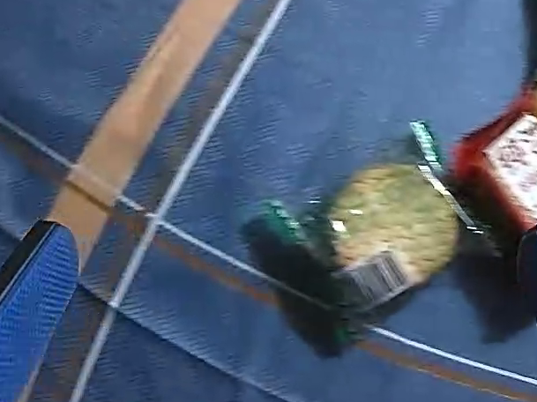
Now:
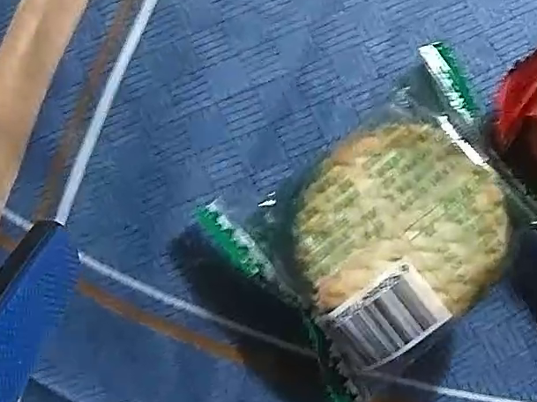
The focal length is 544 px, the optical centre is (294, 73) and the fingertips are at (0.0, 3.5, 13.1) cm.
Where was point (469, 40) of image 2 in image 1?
[442, 120]
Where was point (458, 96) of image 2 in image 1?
[433, 154]
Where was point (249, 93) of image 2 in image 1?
[302, 138]
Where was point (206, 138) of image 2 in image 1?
[272, 163]
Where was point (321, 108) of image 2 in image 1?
[346, 153]
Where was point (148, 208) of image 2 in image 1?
[229, 202]
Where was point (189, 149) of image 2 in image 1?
[260, 169]
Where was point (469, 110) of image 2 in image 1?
[439, 162]
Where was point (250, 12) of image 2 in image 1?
[306, 88]
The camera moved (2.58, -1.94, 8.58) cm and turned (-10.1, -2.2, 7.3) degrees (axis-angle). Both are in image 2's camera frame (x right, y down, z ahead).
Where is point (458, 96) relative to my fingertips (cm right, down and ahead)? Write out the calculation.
In image 1: (433, 154)
Lens distortion: small
With the camera's turn undone = (433, 154) rotated by (10.1, 2.2, -7.3) degrees = (457, 38)
Parallax in y = 38 - 96 = -58 px
Pixels from centre = 38 - 73 = -35 px
Depth = (focal length * move down - pixels from centre * move ahead) / parallax = (544 * (-1.94) - (-35) * 8.58) / (-58) = (-1055.36 - (-300.3)) / (-58) = -755.06 / (-58) = 13.0 cm
Right of the camera ~ 4.1 cm
Down from the camera ~ 0.6 cm
From the fingertips = (right, down, depth) - fingertips = (4.1, 0.6, 13.0) - (0.0, 3.5, 13.1) = (4.1, -2.9, -0.1) cm
If I closed now, would that point be between the fingertips? no
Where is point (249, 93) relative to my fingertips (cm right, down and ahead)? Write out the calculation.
In image 1: (302, 138)
Lens distortion: small
With the camera's turn undone = (302, 138) rotated by (10.1, 2.2, -7.3) degrees = (325, 39)
Parallax in x = 325 - 249 = 76 px
Pixels from centre = 325 - 294 = 31 px
Depth = (focal length * move right - pixels from centre * move ahead) / parallax = (544 * 2.58 - 31 * 8.58) / 76 = (1403.52 - 265.98) / 76 = 1137.54 / 76 = 15.0 cm
Right of the camera = (x - centre x) * depth / focal length = (249 - 294) * 15.0 / 544 = -1.2 cm
Down from the camera = (y - centre y) * depth / focal length = (93 - 73) * 15.0 / 544 = 0.6 cm
From the fingertips = (right, down, depth) - fingertips = (-1.2, 0.6, 15.0) - (0.0, 3.5, 13.1) = (-1.2, -2.9, 1.9) cm
If I closed now, would that point be between the fingertips? no
